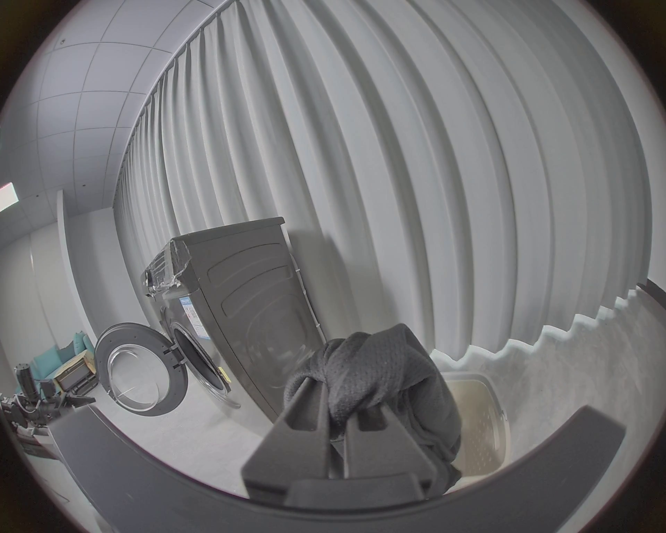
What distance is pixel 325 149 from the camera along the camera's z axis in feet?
2.11

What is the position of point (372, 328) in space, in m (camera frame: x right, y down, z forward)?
(0.182, 0.296, 0.814)

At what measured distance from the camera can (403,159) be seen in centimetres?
57.7

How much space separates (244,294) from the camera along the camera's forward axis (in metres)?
0.45

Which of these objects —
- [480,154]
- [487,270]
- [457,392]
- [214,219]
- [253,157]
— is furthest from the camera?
[214,219]

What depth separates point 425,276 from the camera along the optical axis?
686mm

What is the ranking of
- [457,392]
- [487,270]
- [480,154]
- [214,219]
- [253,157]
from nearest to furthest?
[457,392], [480,154], [487,270], [253,157], [214,219]

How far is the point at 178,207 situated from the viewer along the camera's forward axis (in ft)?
3.47

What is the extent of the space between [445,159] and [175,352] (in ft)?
4.25

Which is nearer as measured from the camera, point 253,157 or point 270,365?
point 270,365

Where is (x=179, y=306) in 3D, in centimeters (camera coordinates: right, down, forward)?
(-39.5, 10.5, 36.9)

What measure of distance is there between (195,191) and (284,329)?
115.2cm

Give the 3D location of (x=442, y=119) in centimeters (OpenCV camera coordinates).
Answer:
(37.0, -49.9, 44.9)

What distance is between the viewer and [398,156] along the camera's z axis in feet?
1.88

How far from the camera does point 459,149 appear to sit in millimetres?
469

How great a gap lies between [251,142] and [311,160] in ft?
1.32

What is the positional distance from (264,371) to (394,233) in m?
0.64

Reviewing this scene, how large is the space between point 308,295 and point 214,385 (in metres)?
0.57

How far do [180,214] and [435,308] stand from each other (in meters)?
1.72

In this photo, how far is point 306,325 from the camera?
0.67 m

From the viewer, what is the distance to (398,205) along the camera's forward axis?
59.9 centimetres

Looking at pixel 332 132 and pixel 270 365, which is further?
pixel 332 132

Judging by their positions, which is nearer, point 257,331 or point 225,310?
point 225,310
